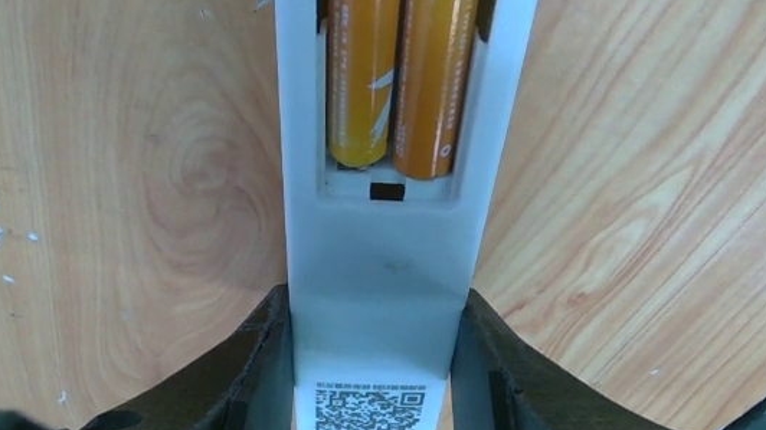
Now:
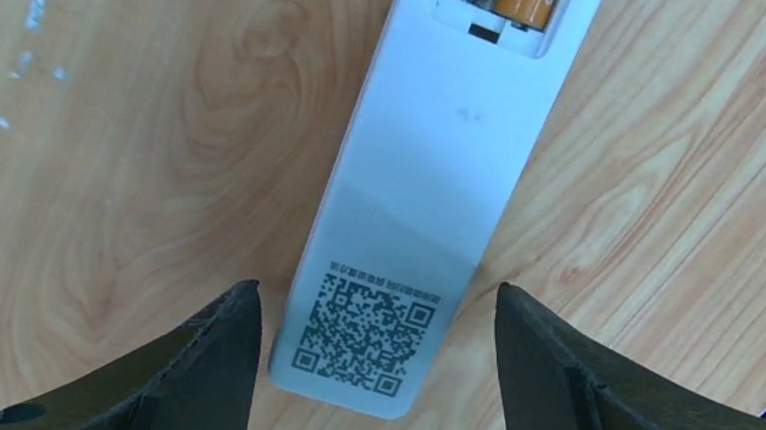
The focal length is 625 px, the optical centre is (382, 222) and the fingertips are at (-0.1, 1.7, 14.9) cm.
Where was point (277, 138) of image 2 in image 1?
[250, 248]
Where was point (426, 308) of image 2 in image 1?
[416, 394]
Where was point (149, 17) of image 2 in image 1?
[86, 180]
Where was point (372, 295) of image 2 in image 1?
[363, 395]
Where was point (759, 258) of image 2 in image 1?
out of view
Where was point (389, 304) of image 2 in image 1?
[381, 397]
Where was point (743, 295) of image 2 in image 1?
out of view
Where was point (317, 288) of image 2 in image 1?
[313, 399]
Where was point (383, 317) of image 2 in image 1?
[380, 405]
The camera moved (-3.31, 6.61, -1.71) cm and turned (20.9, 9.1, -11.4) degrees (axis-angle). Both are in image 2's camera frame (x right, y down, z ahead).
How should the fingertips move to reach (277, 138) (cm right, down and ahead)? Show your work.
Match in image 1: (250, 248)
Lens distortion: small
Without the rotation = (250, 248) rotated by (-20.9, -9.1, 11.4) degrees = (98, 455)
Disparity in y = 455 - 138 = 317 px
Pixels from centre = 455 - 222 = 233 px
Depth = (focal length · move down - pixels from centre · move ahead) / disparity = (625 · 6.61 - 233 · (-1.71)) / 317 = (4131.25 - (-398.43)) / 317 = 4529.68 / 317 = 14.3 cm
Right of the camera = (x - centre x) · depth / focal length = (277 - 382) · 14.3 / 625 = -2.4 cm
Down from the camera = (y - centre y) · depth / focal length = (138 - 222) · 14.3 / 625 = -1.9 cm
Offset = (right, down, depth) - fingertips = (-2.4, -1.9, 14.3) - (-0.1, 1.7, 14.9) = (-2.3, -3.6, -0.6) cm
Between the fingers? no
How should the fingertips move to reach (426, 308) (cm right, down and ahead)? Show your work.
Match in image 1: (416, 394)
Lens distortion: small
Without the rotation = (416, 394) rotated by (-20.9, -9.1, 11.4) degrees = (245, 676)
Disparity in y = 676 - 308 = 368 px
Pixels from centre = 676 - 222 = 454 px
Depth = (focal length · move down - pixels from centre · move ahead) / disparity = (625 · 6.61 - 454 · (-1.71)) / 368 = (4131.25 - (-776.34)) / 368 = 4907.59 / 368 = 13.3 cm
Right of the camera = (x - centre x) · depth / focal length = (426 - 382) · 13.3 / 625 = 0.9 cm
Down from the camera = (y - centre y) · depth / focal length = (308 - 222) · 13.3 / 625 = 1.8 cm
Offset = (right, down, depth) - fingertips = (0.9, 1.8, 13.3) - (-0.1, 1.7, 14.9) = (1.0, 0.1, -1.6) cm
Between the fingers? maybe
